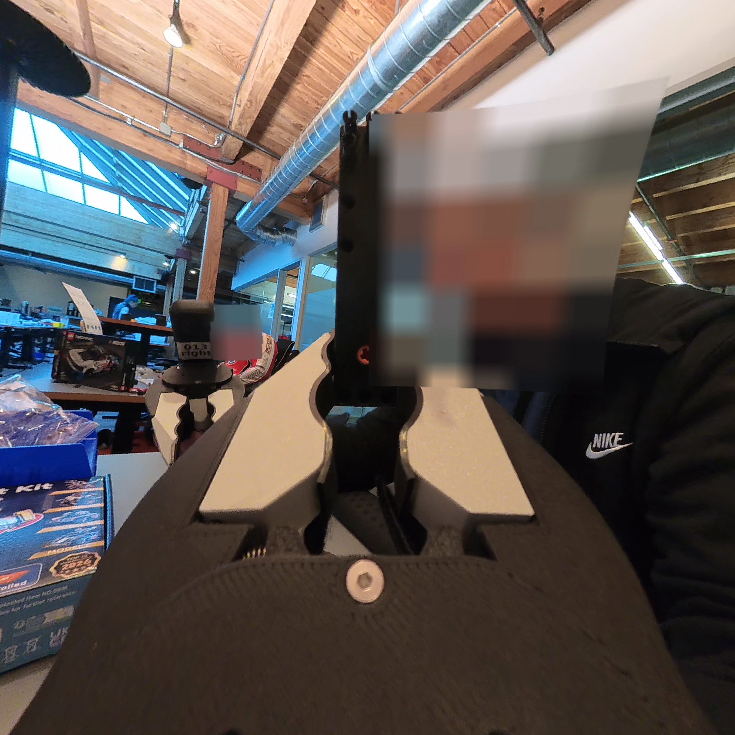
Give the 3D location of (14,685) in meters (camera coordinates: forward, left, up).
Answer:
(0.219, 0.250, -0.225)

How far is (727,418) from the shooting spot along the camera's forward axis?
23.7cm

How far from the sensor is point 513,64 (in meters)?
2.090

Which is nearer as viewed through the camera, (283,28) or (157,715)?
(157,715)

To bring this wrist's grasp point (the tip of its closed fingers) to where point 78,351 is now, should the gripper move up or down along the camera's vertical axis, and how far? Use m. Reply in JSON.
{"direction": "up", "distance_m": 0.062}

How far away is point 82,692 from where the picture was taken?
0.041m

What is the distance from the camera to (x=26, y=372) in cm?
309.8

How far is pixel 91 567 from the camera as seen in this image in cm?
25.8

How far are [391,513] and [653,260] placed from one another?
188.86 inches

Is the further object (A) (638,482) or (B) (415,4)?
(B) (415,4)

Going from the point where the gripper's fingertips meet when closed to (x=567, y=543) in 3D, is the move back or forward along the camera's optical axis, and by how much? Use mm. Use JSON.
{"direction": "back", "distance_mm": 94}

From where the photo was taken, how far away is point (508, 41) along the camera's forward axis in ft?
6.778

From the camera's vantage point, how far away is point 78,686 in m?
0.042

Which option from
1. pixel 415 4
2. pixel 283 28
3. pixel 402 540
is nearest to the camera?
pixel 402 540

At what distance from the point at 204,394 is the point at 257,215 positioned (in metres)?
4.275

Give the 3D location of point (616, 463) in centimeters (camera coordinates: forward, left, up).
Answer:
(29.8, -24.1, -9.3)

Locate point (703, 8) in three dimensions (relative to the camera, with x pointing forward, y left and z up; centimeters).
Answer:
(138.2, -150.7, 160.8)

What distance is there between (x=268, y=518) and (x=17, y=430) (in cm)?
64.7

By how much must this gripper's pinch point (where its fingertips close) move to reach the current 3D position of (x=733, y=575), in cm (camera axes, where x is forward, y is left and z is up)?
(5.4, -24.4, -15.4)

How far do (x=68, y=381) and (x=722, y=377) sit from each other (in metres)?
2.228

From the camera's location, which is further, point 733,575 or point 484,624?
point 733,575

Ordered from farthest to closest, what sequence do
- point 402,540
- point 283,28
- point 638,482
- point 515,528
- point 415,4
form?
1. point 283,28
2. point 415,4
3. point 638,482
4. point 402,540
5. point 515,528

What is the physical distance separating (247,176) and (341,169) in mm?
4715

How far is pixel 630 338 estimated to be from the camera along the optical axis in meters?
0.307

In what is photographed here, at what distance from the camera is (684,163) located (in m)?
1.913

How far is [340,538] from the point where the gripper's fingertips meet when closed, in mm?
404

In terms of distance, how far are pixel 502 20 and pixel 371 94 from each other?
1.111 meters
